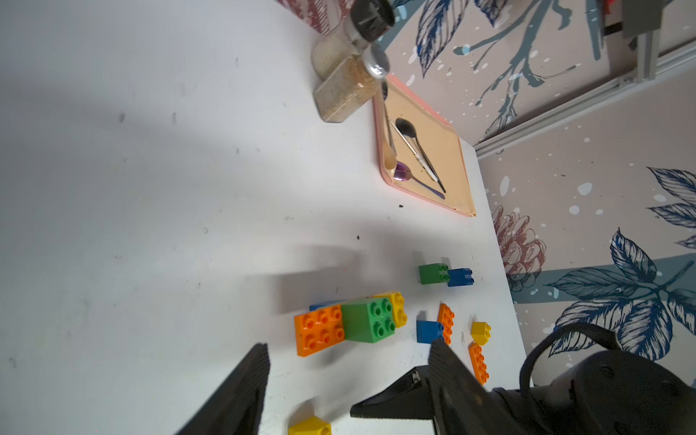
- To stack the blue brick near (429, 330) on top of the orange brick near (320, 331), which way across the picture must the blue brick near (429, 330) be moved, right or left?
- left
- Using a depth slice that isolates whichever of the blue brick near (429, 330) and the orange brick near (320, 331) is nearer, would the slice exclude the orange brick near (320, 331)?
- no
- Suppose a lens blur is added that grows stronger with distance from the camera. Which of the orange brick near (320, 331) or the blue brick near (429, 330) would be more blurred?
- the blue brick
